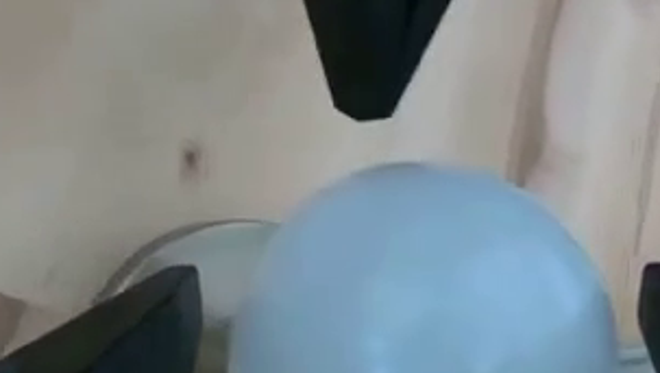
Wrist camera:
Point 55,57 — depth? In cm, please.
It's about 21.0 centimeters away.

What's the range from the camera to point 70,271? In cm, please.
Maybe 20.8 centimeters.

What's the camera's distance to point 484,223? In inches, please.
Around 4.1 inches.

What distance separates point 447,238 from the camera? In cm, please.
Approximately 10.2 centimeters.

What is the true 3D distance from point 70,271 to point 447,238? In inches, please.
About 5.6 inches apart.

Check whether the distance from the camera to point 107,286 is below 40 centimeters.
yes

